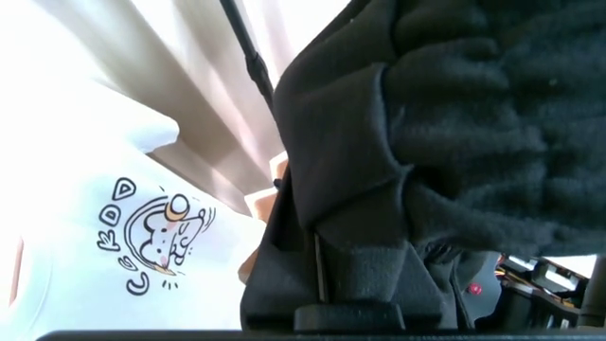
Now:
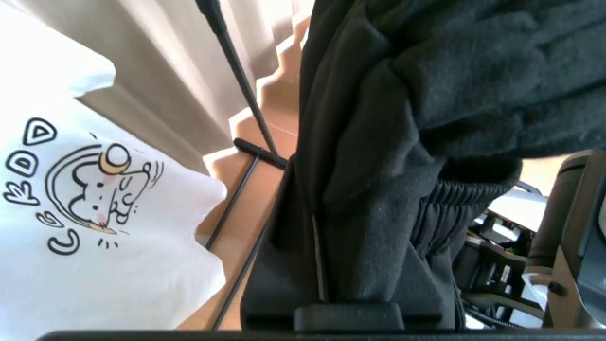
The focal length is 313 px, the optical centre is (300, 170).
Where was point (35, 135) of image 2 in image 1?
[121, 192]
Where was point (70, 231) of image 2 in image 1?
[142, 274]
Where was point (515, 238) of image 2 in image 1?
[573, 287]
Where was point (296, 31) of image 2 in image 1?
hidden
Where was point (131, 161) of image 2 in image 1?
[189, 209]
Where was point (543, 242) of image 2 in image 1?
[595, 301]
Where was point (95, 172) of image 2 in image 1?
[161, 220]
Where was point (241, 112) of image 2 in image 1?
[280, 154]
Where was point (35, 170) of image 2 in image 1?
[118, 220]
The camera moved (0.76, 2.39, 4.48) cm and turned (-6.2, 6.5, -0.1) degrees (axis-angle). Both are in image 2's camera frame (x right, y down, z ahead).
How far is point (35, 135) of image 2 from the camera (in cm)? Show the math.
Match in image 1: (121, 192)
Lens distortion: small
Corrected for the turn = (121, 192) rotated by (6.2, -6.5, 0.1) degrees = (71, 158)
Disparity in x = 71 - 35 = 36 px
Pixels from centre = 71 - 300 = -229 px
Depth = (focal length × move right - pixels from centre × move ahead) / disparity = (313 × 0.76 - (-229) × 4.48) / 36 = (237.88 - (-1025.92)) / 36 = 1263.8 / 36 = 35.1 cm
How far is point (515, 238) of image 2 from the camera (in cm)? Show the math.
Match in image 1: (573, 287)
Lens distortion: small
Corrected for the turn = (573, 287) rotated by (6.2, -6.5, 0.1) degrees = (509, 242)
Disparity in x = 509 - 515 = -6 px, too small to triangulate
Estimated depth ≈ 93.3 cm
